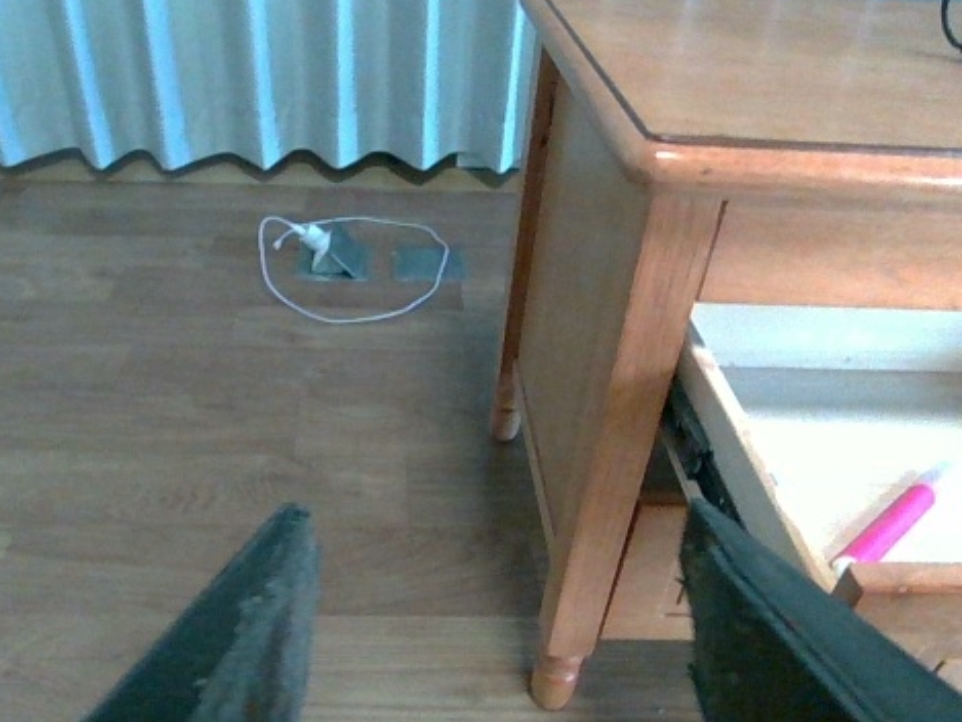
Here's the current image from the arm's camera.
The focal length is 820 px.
* **end effector move to the pink marker at (887, 524) (L/R, U/D, F/B):** 25.8 centimeters to the right; 23.1 centimeters down; 27.0 centimeters forward
